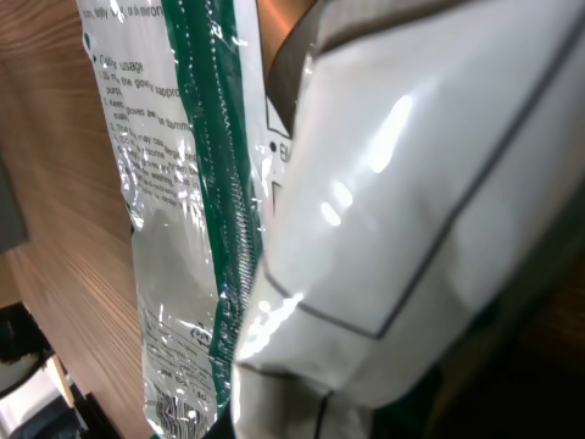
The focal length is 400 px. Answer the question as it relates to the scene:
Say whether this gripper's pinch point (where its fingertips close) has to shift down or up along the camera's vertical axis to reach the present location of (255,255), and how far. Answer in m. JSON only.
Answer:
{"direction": "up", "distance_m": 0.026}

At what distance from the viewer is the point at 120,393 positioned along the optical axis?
30.8cm

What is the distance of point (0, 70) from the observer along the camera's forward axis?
24.3cm

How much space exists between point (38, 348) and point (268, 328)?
1.66 meters

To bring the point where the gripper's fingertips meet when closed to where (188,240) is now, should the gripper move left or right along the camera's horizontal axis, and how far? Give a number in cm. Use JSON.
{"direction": "left", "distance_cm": 3.2}

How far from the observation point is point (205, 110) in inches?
3.78

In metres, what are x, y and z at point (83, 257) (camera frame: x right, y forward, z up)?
(-0.130, 0.245, -0.024)

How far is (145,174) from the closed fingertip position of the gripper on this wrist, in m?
0.08

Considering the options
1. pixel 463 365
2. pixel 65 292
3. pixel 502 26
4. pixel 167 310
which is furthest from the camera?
pixel 65 292

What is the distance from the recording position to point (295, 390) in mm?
64

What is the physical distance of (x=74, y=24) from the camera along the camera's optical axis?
137 millimetres

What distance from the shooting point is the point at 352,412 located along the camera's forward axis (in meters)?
0.06

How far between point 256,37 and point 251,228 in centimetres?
4.3

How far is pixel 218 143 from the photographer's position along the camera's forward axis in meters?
0.10

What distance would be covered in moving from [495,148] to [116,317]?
0.771 ft

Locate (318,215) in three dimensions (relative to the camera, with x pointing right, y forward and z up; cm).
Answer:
(0.4, 5.6, 0.1)

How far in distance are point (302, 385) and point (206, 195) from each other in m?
0.06

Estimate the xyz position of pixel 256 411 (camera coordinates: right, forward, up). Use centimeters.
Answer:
(-0.6, 6.1, -3.0)

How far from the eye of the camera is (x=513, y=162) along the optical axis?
0.05 m

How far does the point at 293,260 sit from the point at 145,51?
80 mm

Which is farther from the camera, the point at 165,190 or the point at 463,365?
the point at 165,190

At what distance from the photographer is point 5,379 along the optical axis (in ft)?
4.53

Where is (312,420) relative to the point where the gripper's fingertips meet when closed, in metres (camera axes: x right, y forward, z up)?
(0.004, -0.035, 0.004)

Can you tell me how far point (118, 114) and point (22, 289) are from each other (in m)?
0.67

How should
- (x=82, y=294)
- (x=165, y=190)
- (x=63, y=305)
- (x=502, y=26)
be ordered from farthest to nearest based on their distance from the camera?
(x=63, y=305)
(x=82, y=294)
(x=165, y=190)
(x=502, y=26)

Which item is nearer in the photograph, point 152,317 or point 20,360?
point 152,317

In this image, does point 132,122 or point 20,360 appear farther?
point 20,360
